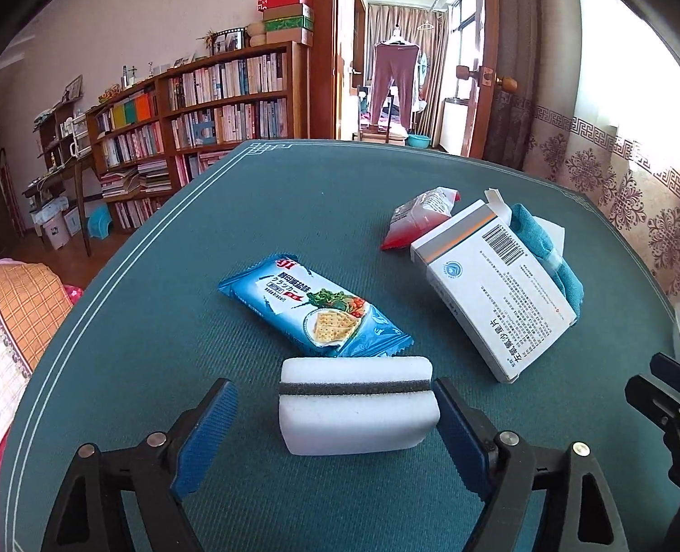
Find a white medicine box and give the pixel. (496, 290)
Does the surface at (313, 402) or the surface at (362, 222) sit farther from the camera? The surface at (362, 222)
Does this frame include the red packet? Yes
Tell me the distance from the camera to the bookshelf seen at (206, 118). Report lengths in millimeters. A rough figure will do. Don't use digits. One thousand two hundred twenty-five millimetres
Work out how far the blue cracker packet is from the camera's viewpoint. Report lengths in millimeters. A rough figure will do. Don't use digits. One hundred fifty-two millimetres
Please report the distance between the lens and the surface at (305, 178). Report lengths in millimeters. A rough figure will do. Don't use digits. Three hundred forty-eight millimetres
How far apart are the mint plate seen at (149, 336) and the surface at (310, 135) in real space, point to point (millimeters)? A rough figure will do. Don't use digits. Not in this picture
